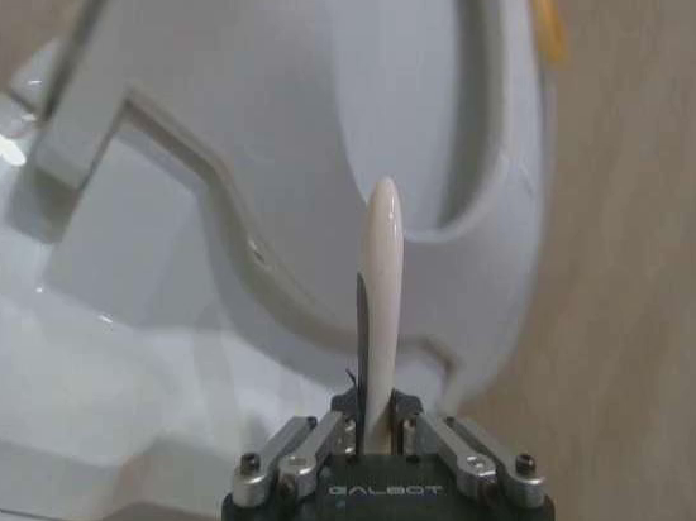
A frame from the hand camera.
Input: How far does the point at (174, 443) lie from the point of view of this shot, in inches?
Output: 8.4
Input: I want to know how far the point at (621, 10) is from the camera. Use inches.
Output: 29.7
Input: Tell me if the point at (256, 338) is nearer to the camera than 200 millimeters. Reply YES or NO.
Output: NO
